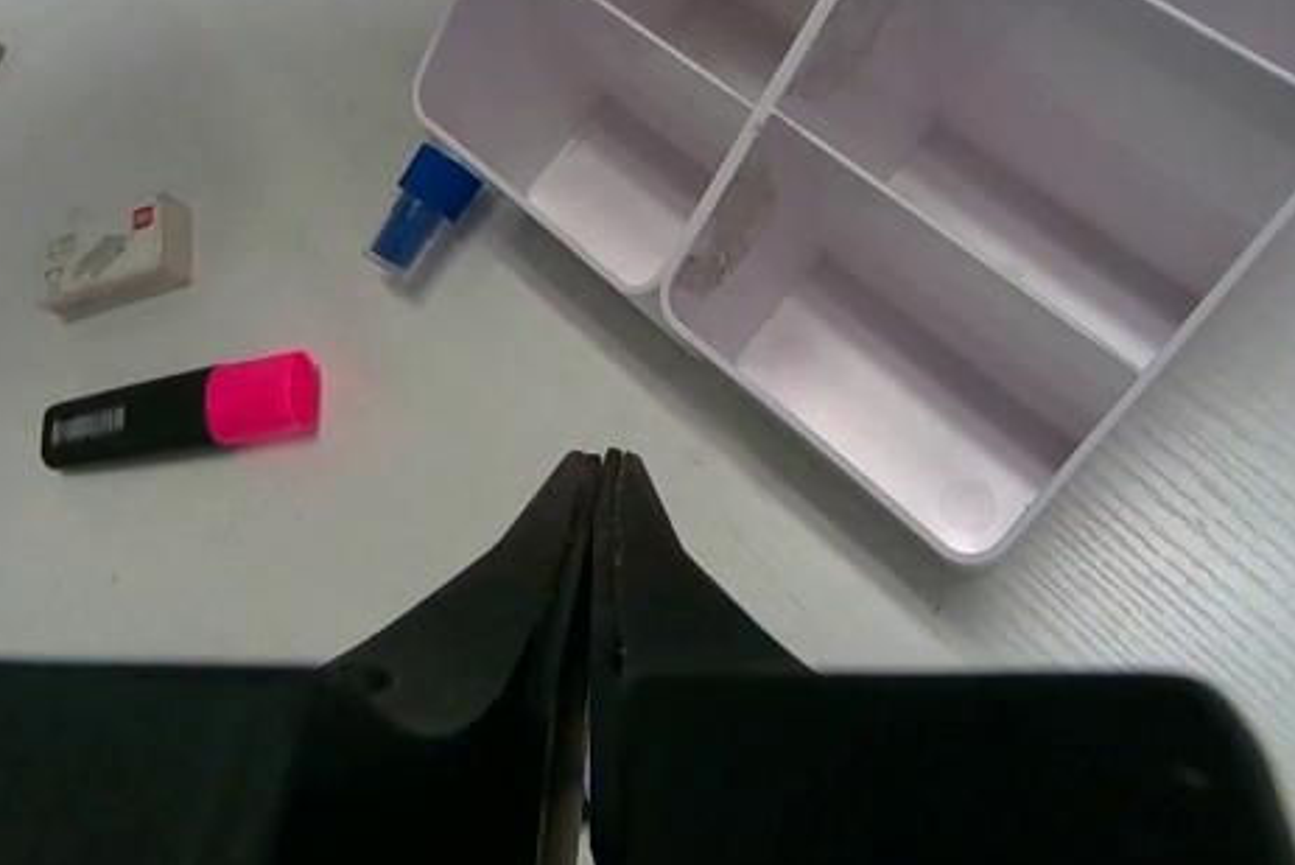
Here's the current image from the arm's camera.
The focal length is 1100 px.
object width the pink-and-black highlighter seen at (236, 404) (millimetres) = 25
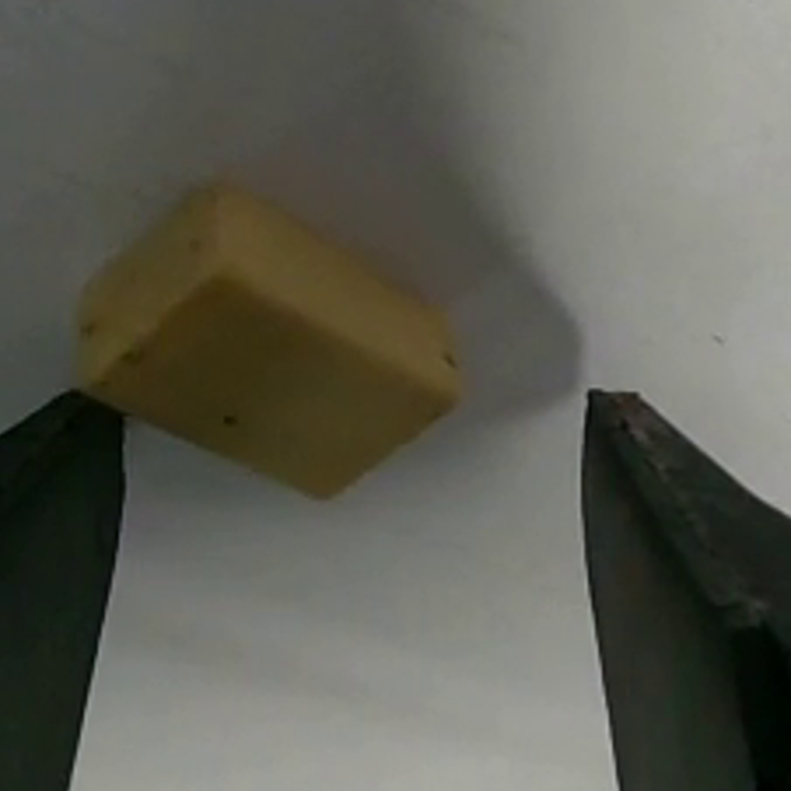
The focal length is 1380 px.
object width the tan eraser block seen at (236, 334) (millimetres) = 24
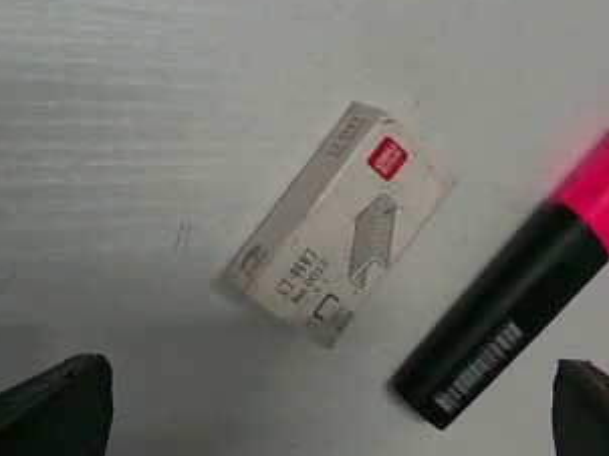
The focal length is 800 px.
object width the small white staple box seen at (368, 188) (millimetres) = 32
